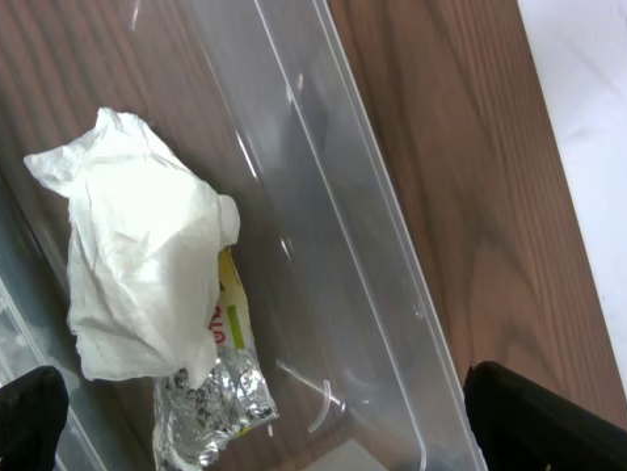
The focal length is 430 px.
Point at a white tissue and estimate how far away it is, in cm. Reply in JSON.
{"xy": [154, 222], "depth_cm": 18.5}
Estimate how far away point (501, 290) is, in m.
0.305
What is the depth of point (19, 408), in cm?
7.8
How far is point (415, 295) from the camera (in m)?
0.162
